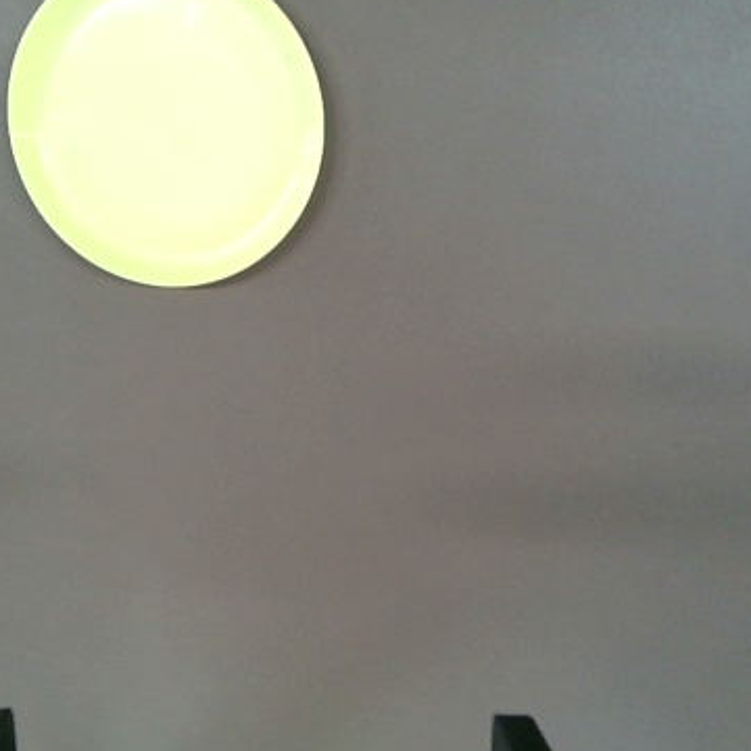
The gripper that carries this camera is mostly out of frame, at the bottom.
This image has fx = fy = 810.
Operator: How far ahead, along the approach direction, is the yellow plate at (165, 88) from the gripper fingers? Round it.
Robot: 0.34 meters
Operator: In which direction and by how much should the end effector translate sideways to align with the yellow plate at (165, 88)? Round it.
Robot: 0.08 meters left
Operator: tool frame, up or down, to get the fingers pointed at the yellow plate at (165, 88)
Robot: up
